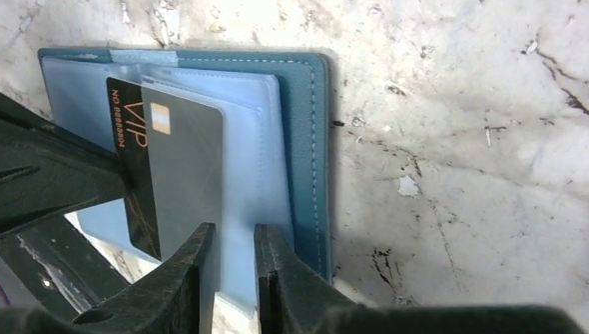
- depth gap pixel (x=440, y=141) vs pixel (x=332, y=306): 3.7 cm.
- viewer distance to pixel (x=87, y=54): 18.2 cm.
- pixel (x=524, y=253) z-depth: 11.3 cm.
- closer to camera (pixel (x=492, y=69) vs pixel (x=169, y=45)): Pixel (x=492, y=69).
